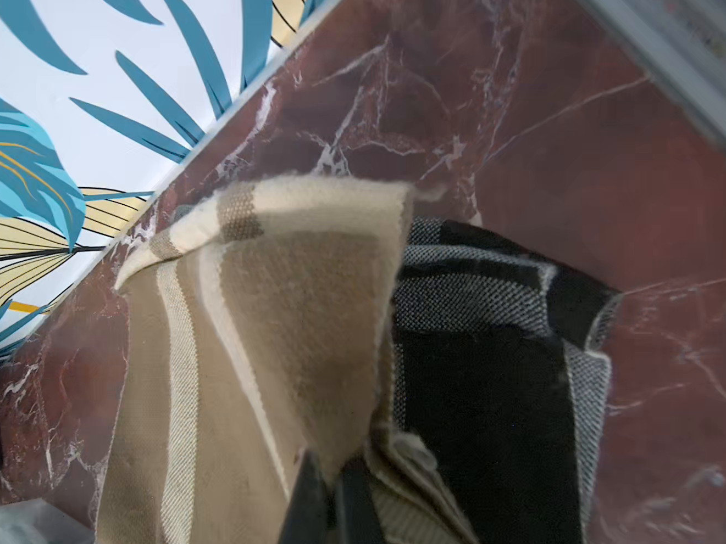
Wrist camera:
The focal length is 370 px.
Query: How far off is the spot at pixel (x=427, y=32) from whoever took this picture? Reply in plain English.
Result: In this image, the depth of the spot at pixel (x=427, y=32) is roughly 0.234 m.
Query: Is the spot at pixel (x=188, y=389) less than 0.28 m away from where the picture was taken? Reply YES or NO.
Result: YES
